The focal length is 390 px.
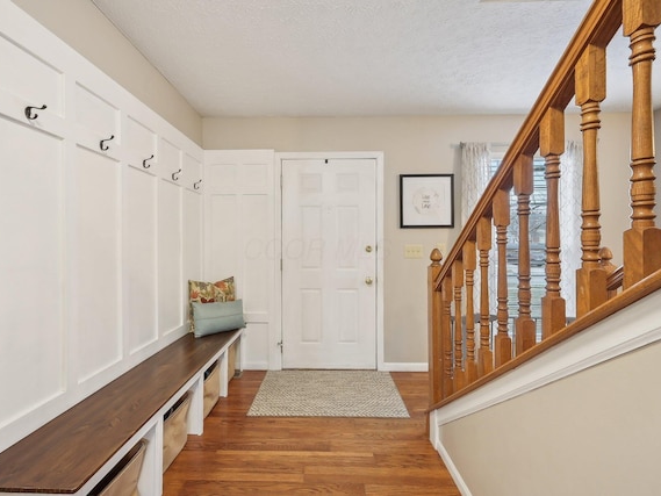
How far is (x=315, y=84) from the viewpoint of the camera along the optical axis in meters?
2.89

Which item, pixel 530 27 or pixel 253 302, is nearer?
pixel 530 27

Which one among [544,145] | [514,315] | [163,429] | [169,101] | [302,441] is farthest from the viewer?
[514,315]

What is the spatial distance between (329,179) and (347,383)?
182 centimetres

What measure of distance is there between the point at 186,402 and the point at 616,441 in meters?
2.06

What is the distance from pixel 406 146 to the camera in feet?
11.9

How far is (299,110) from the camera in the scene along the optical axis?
11.3ft

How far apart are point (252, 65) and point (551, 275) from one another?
2.25 metres

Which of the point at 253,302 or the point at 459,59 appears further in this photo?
the point at 253,302

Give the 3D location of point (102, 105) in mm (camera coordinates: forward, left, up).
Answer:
(1898, 1132, 709)

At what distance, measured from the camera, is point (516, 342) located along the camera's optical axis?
136cm

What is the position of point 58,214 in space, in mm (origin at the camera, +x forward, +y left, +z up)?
(1569, 1121, 139)

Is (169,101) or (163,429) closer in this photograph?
(163,429)

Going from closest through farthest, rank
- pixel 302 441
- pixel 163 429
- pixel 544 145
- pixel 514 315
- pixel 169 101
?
pixel 544 145 → pixel 163 429 → pixel 302 441 → pixel 169 101 → pixel 514 315

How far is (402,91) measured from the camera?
305 cm

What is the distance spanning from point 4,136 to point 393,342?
125 inches

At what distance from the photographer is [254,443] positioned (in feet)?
7.47

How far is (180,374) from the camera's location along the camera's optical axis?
213 centimetres

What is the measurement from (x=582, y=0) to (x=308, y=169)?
7.37 ft

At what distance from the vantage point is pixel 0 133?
1.29 metres

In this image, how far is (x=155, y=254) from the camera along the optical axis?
8.16ft

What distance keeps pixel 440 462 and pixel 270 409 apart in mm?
1197

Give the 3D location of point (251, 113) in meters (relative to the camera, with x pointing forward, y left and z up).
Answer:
(3.48, 0.71, 1.21)
